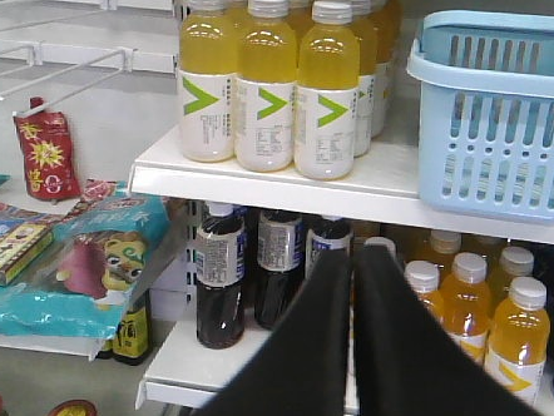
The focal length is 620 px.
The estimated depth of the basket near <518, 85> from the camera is five hundred thirty-one millimetres.
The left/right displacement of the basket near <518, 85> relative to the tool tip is one hundred fifty-three millimetres right.
